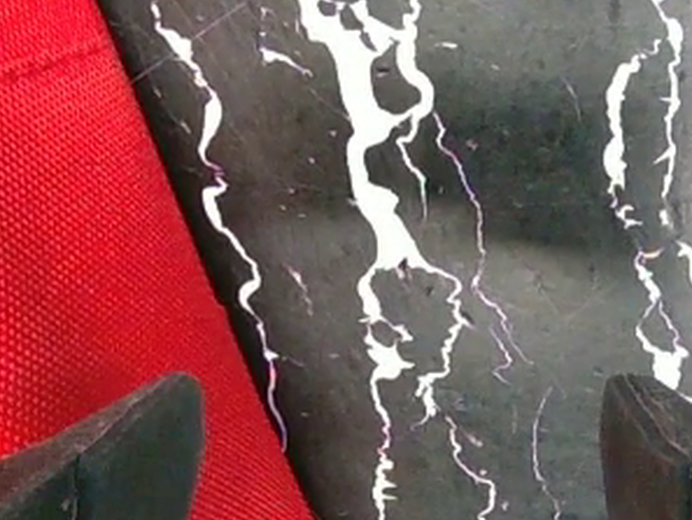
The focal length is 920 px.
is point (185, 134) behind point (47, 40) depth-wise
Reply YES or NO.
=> YES
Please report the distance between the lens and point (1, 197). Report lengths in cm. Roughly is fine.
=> 15
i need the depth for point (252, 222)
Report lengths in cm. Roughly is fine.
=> 21
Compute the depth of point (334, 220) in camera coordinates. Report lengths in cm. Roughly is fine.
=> 21
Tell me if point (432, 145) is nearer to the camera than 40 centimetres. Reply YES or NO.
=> YES
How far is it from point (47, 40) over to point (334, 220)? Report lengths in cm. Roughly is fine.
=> 7
